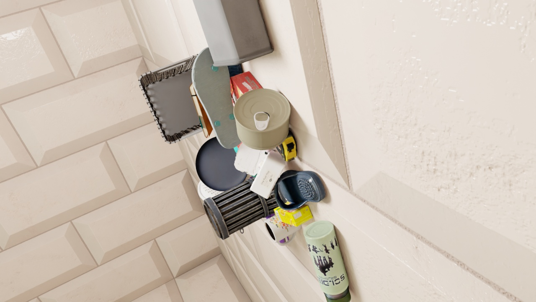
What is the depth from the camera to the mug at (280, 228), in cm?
118.9
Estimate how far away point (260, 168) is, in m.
0.964
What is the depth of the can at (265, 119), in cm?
88.7
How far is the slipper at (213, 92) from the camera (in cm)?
100.6
